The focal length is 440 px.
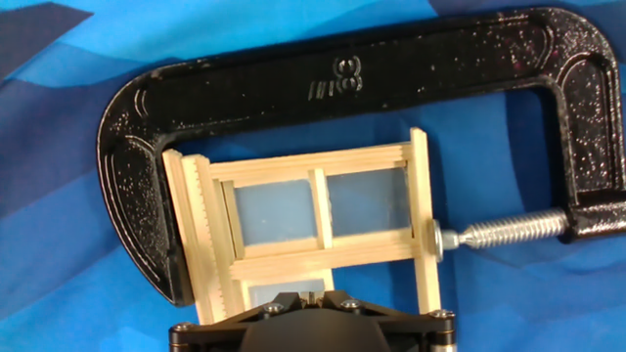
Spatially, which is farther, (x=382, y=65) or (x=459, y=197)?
(x=459, y=197)

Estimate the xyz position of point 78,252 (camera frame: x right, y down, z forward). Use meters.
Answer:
(-0.155, 0.046, 0.288)

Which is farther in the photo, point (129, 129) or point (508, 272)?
point (508, 272)

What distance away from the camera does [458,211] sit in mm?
274

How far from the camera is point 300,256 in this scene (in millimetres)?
276

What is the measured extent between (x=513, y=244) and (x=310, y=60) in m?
0.17

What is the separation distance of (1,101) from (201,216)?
140 mm

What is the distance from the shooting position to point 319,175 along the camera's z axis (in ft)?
0.88

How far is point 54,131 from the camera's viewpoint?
0.883 feet

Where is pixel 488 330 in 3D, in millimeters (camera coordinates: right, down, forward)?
(113, 98, 292)

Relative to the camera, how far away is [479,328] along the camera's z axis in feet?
0.96

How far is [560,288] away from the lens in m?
0.28

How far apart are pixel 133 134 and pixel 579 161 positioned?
254 mm

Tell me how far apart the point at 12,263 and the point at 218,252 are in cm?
14.3

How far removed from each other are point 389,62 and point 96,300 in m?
0.24

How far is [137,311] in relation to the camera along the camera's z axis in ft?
0.97

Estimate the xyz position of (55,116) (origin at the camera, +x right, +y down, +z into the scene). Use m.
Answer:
(-0.157, -0.039, 0.266)

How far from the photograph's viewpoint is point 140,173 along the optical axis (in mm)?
258

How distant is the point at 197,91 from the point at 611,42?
0.24m

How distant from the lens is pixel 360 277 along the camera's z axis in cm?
28.8

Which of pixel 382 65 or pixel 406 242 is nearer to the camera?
pixel 382 65
